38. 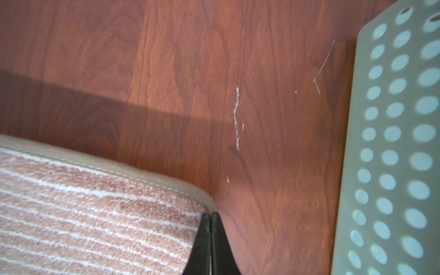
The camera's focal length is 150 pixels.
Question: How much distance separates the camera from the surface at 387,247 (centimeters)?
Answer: 9.4 centimetres

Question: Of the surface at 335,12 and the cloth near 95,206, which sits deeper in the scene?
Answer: the surface at 335,12

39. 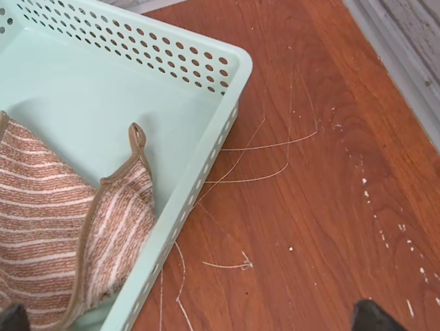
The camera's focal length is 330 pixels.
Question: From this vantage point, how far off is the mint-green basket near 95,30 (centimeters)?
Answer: 34.5 centimetres

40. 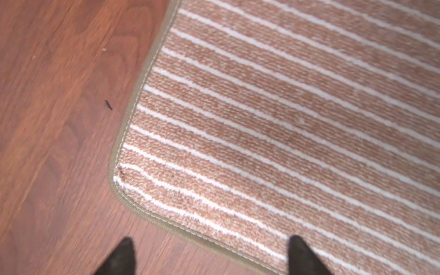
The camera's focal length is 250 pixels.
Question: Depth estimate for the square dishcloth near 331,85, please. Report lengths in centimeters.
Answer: 16.1 centimetres

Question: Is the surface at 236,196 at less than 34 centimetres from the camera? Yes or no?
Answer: yes

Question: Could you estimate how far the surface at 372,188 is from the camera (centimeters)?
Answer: 16.8 centimetres

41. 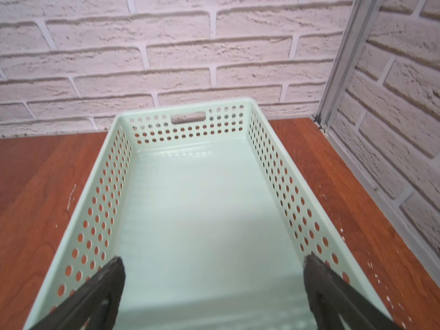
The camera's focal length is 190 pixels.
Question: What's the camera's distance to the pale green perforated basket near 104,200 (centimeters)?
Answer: 25.1 centimetres

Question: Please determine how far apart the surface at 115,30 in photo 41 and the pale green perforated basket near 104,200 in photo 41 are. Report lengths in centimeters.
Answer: 30.4 centimetres

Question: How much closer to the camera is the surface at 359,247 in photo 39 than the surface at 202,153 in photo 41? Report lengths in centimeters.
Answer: 8.7 centimetres

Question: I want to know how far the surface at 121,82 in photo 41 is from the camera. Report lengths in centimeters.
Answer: 41.0 centimetres

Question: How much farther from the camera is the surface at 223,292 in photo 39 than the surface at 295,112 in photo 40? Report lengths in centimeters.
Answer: 12.2 centimetres

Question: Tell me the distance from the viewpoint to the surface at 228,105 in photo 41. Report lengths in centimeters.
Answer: 35.2 centimetres

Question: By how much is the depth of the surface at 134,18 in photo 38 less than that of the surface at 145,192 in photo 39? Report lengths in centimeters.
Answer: 16.5 centimetres

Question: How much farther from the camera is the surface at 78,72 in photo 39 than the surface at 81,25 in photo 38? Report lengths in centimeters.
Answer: 24.6 centimetres

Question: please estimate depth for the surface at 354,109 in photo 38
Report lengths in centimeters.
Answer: 12.5 centimetres

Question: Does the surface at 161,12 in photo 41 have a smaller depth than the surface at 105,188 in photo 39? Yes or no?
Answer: no

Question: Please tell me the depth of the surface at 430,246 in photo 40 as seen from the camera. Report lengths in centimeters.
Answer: 17.2 centimetres

